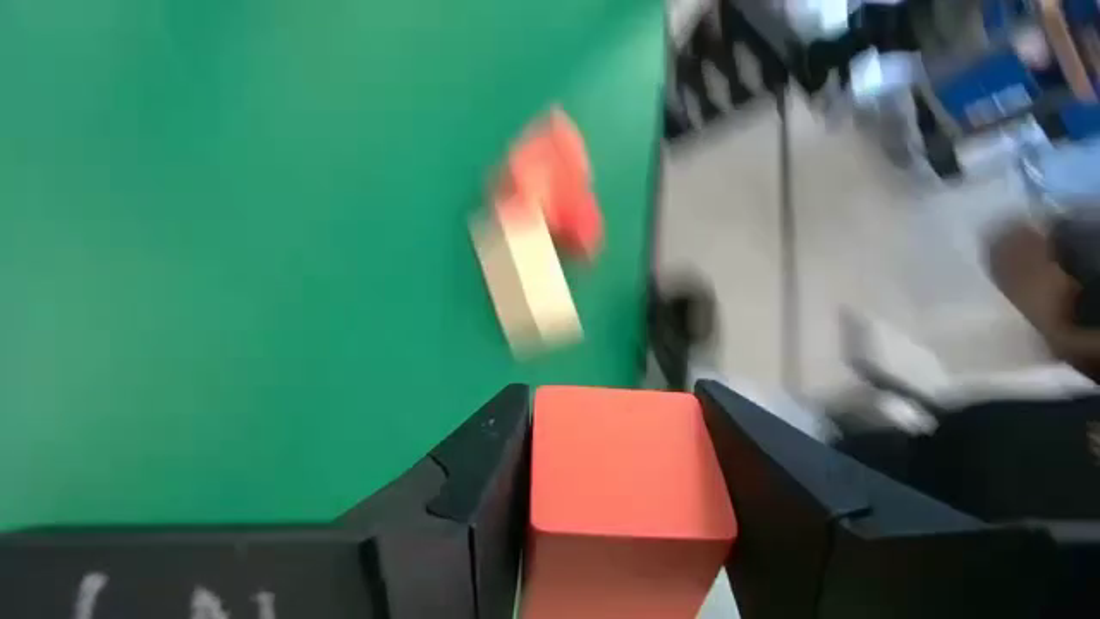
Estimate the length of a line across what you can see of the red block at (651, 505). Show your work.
Real size: about 3.0 cm
Opposite edges: (528, 501), (733, 509)
Apparent size = sqrt((733 - 528)^2 + (509 - 501)^2) = 205 px
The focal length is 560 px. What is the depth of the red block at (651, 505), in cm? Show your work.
Depth = focal length * real size / apparent size = 560 * 3.0 / 205 = 8.2 cm
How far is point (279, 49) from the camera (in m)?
0.255
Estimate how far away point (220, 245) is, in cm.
21.9
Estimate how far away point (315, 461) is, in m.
0.221
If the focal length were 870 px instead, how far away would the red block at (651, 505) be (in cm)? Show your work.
Depth = focal length * real size / apparent size = 870 * 3.0 / 205 = 12.7 cm
